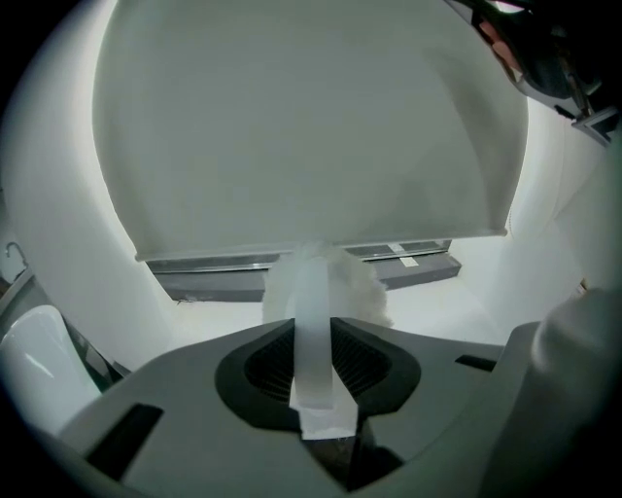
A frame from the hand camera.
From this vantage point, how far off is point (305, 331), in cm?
8.8 cm.
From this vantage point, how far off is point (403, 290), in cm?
33.6 cm.
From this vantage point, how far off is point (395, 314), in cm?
28.8 cm.
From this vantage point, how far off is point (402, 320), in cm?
27.5 cm.
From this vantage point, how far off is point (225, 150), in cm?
29.4 cm.
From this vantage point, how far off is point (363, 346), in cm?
6.3 cm.
